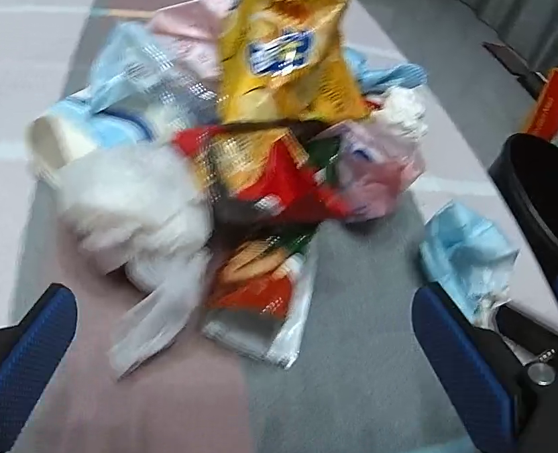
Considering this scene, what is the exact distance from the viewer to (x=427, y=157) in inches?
14.17

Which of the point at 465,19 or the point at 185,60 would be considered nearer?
the point at 185,60

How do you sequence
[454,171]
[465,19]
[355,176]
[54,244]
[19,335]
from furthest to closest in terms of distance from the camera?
[465,19]
[454,171]
[355,176]
[54,244]
[19,335]

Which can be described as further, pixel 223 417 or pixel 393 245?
pixel 393 245

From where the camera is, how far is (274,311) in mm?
182

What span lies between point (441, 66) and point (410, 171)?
59.28 inches

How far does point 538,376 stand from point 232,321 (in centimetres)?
15.7

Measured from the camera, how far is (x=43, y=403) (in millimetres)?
163

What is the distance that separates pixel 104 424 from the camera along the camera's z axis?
0.552 ft

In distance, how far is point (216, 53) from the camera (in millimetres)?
302

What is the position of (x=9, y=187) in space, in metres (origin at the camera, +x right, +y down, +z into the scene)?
(-0.169, -0.020, 0.219)

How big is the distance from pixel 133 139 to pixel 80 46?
168 mm

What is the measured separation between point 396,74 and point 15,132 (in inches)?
13.75

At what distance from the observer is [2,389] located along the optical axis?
0.214 feet

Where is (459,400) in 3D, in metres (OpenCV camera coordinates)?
(0.043, 0.042, 0.085)

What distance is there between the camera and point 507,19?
6.643 feet

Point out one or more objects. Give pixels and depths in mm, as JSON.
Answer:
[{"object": "white plastic bag", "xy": [139, 208], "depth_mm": 177}, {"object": "black bin", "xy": [555, 198], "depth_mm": 489}, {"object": "yellow chip bag", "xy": [286, 54], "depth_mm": 213}, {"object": "crumpled blue face mask", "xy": [463, 250], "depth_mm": 255}, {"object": "red snack wrapper", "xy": [266, 175], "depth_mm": 191}]

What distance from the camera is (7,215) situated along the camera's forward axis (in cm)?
20.9
